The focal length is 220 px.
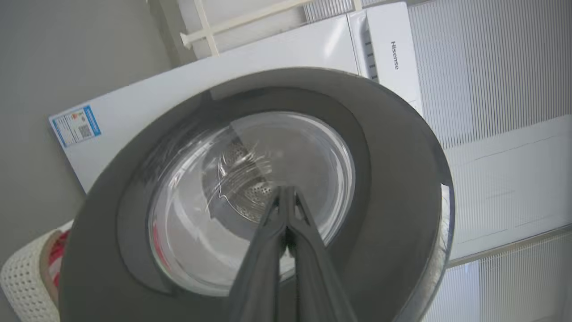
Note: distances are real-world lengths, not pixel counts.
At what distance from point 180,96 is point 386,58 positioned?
0.44m

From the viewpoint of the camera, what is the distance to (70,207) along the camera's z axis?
481 millimetres

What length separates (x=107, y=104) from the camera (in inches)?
18.24

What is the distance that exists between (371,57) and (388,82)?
6.1 centimetres

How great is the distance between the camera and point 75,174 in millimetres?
495

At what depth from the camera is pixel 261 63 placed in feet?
1.50

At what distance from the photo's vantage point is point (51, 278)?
0.29 m

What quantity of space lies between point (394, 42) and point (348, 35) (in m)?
0.10

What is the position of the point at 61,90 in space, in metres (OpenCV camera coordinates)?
(-0.583, -0.167, 0.532)

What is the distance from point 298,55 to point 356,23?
0.14 metres

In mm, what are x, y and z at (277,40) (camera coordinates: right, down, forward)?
(-18, -235, 444)

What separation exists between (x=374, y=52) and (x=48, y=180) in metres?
0.76

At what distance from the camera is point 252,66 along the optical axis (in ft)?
1.50

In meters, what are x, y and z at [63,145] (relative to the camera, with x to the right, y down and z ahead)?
(-0.515, -0.023, 0.477)

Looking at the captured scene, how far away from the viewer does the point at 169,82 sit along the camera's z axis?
0.46 meters

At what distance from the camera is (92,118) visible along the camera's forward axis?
468mm

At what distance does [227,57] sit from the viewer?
1.476 feet
